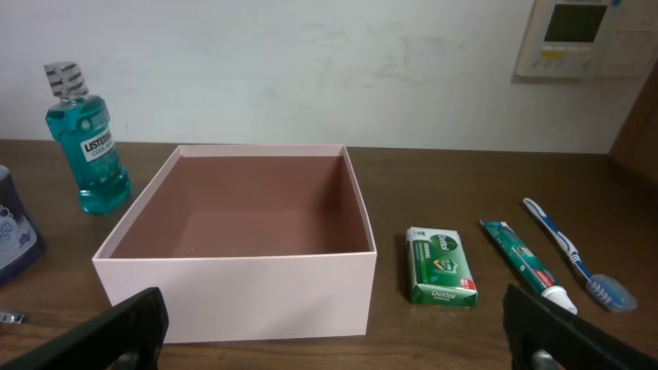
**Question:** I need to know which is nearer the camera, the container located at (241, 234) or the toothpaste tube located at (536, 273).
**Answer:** The toothpaste tube

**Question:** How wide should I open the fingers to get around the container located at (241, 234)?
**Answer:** About 19.5 cm

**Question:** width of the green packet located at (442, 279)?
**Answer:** About 5.5 cm

